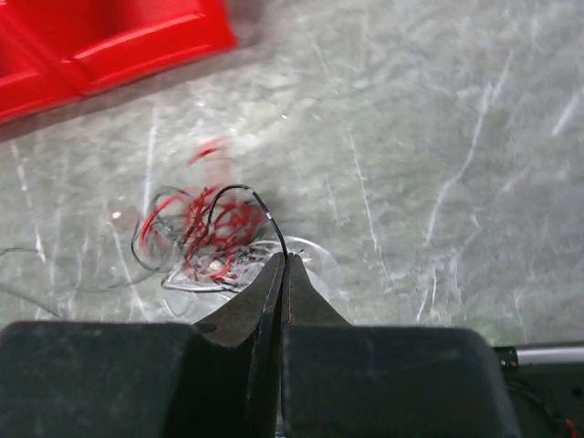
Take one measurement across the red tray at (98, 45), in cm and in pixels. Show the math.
Actual size ≈ 12.6 cm
Opposite edges: (21, 48), (229, 48)
Apparent size = 229 - 21 = 208 px
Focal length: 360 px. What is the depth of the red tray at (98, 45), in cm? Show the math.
Distance = focal length · actual size / apparent size = 360 · 12.6 / 208 = 21.8 cm
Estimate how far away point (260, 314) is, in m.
0.084
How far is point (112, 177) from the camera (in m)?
0.289
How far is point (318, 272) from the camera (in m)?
0.266
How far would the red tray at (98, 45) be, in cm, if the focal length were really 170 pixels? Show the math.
Distance = focal length · actual size / apparent size = 170 · 12.6 / 208 = 10.3 cm
